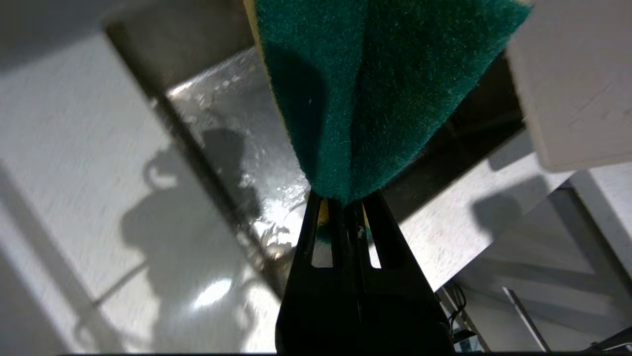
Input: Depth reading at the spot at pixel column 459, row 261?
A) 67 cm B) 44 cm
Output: B
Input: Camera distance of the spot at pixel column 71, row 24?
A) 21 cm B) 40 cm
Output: B
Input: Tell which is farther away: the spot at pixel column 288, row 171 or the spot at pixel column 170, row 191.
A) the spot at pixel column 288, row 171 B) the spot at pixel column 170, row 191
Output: A
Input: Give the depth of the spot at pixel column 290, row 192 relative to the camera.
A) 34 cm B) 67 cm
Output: B
